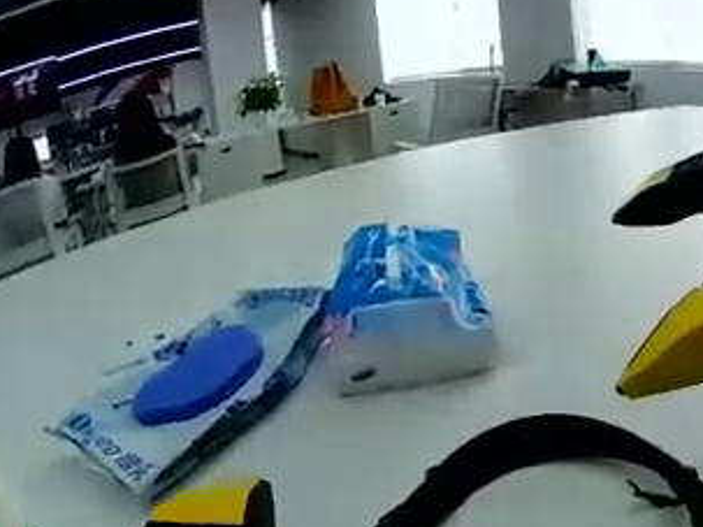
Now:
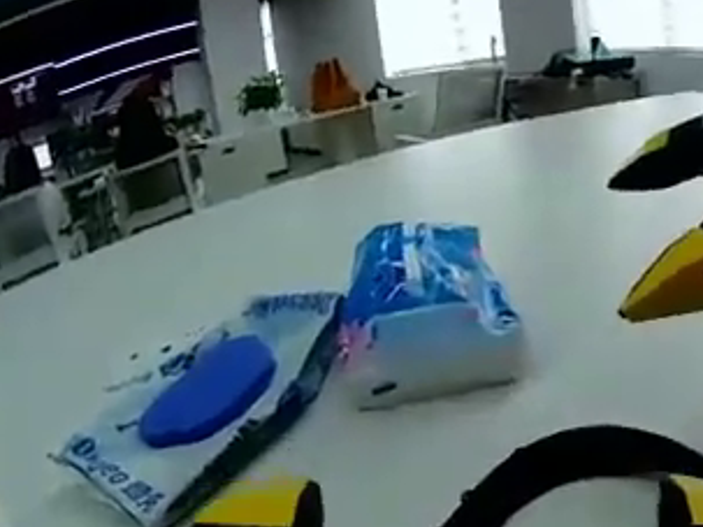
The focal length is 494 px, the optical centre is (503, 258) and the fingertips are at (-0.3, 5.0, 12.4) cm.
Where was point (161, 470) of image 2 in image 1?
[152, 443]
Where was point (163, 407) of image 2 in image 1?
[155, 388]
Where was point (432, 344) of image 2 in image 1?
[409, 336]
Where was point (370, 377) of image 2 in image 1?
[350, 364]
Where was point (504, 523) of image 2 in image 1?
[465, 500]
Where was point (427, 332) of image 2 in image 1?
[404, 324]
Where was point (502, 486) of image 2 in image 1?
[464, 465]
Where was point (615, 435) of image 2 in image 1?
[571, 423]
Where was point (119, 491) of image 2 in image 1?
[112, 461]
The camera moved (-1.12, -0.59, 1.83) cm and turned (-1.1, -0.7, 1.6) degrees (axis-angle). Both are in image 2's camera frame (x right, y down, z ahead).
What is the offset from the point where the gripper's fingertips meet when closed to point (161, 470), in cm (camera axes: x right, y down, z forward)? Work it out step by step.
Same point in image 1: (152, 443)
Lens distortion: too large to triangulate
Depth by eye ≈ 19.4 cm
Right of the camera ≈ -17.9 cm
Down from the camera ≈ 11.0 cm
From the fingertips = (right, down, depth) − fingertips = (-17.9, 11.0, 19.4) − (-0.3, 5.0, 12.4) = (-17.6, 6.0, 7.0) cm
Between the fingers? no
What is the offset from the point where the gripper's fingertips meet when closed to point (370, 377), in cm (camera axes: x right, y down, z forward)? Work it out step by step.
Same point in image 1: (350, 364)
Lens distortion: small
With the camera's turn undone = (350, 364) rotated by (1.1, 0.7, -1.6) degrees = (360, 358)
Disparity in y = 358 − 377 = -19 px
Pixels from centre = 358 − 258 = 100 px
Depth = (focal length × move down − pixels from centre × move ahead) ÷ disparity = (494 × (-0.59) − 100 × 1.83) ÷ (-19) = (-291.46 − 183) ÷ (-19) = -474.46 ÷ (-19) = 25.0 cm
Right of the camera ≈ -7.1 cm
Down from the camera ≈ 6.2 cm
From the fingertips = (right, down, depth) − fingertips = (-7.1, 6.2, 25.0) − (-0.3, 5.0, 12.4) = (-6.8, 1.2, 12.6) cm
Between the fingers? no
